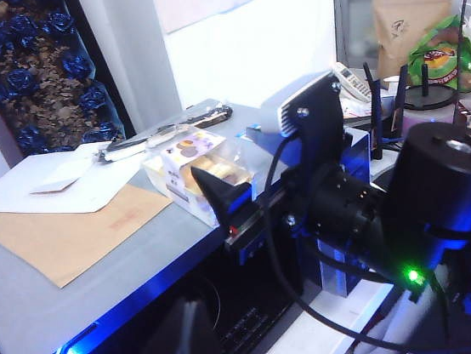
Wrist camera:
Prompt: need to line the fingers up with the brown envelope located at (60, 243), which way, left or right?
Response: That's left.

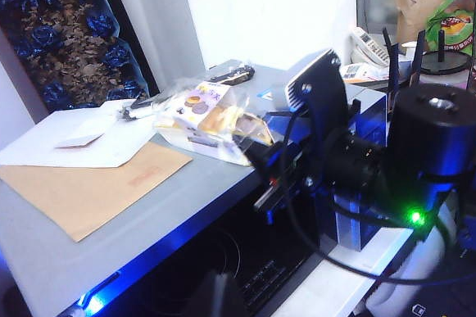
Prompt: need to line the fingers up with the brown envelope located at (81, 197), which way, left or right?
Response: That's left.

